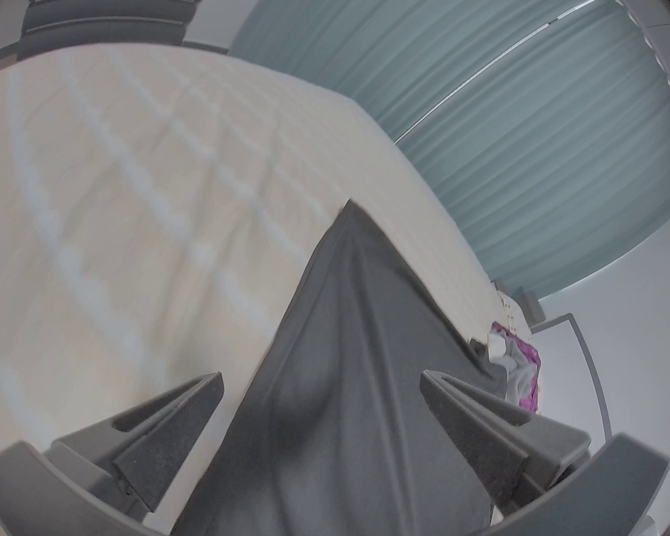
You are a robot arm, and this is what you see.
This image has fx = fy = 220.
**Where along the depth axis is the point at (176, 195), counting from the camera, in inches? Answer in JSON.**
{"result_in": 5.6}

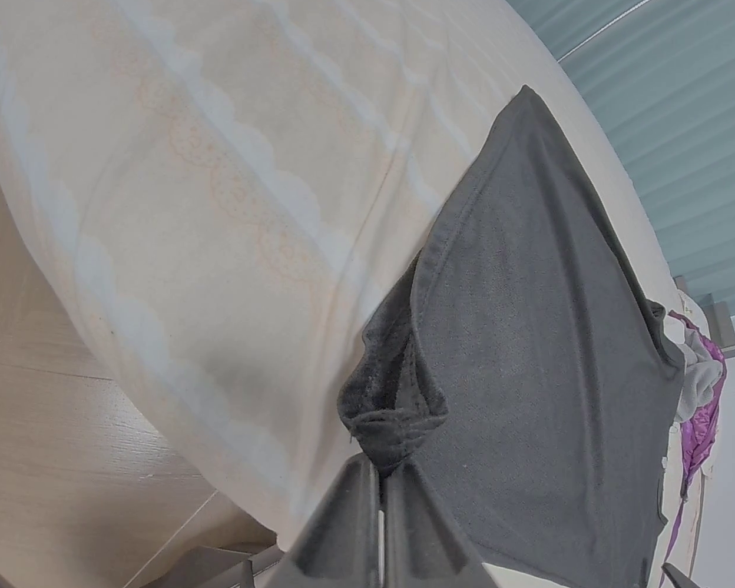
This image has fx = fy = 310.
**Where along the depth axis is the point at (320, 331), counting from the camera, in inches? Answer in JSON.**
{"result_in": 4.4}

